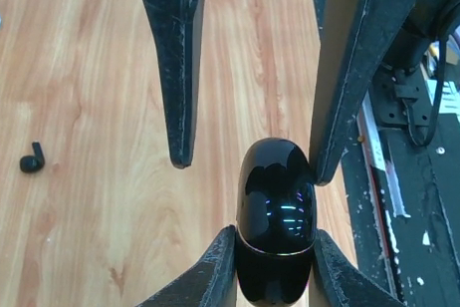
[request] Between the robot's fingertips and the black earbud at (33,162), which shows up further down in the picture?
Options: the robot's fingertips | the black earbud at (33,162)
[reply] the robot's fingertips
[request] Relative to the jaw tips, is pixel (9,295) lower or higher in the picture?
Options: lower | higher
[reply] lower
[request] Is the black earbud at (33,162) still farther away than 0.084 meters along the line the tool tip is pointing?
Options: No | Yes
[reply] Yes
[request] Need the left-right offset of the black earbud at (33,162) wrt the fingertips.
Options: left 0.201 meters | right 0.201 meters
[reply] left 0.201 meters
